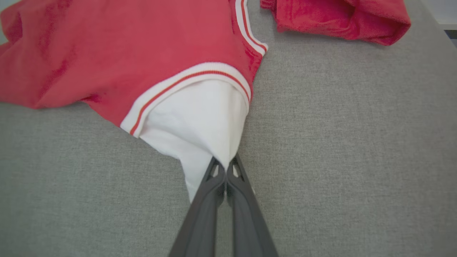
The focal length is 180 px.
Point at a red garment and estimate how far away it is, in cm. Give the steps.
Location: (372, 20)
Opposite edges: (276, 22), (410, 22)
Span in the image = 410 - 276 = 134 px
Actual span ≈ 13.1 cm
Depth = focal length × actual span / span in the image = 180 × 13.1 / 134 = 17.6 cm
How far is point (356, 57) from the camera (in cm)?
18.8
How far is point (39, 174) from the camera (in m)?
0.177
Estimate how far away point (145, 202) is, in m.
0.162
